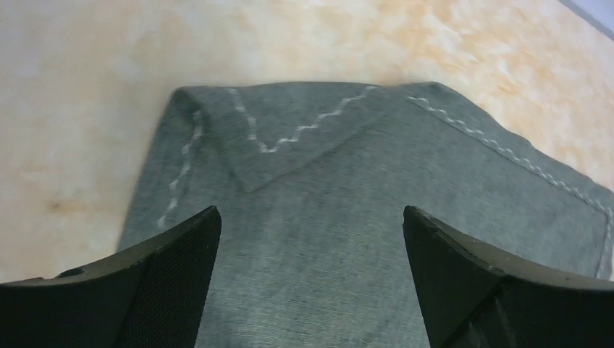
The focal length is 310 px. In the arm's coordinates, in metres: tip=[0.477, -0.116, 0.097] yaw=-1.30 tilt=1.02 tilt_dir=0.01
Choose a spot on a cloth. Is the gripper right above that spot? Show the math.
Cloth: at (310, 156)
Going straight down, the gripper lands at: (271, 211)
Offset right in the picture ≈ 0.027 m
Offset up in the picture ≈ 0.039 m
Picture right, in the arm's axes = (cos(yaw), sin(yaw)) = (cos(-1.30), sin(-1.30)) = (0.267, -0.964)
Picture up, in the arm's axes = (-sin(yaw), cos(yaw)) = (0.964, 0.267)
Move = offset right × picture right + offset up × picture up = 0.027 × (0.267, -0.964) + 0.039 × (0.964, 0.267) = (0.045, -0.016) m
Goal = tip + move = (0.477, -0.116) + (0.045, -0.016) = (0.522, -0.132) m
Length of the move = √(0.045² + (-0.016)²) = 0.048 m
Lined up (within 0.02 m)? 0.048 ≥ 0.02, so no
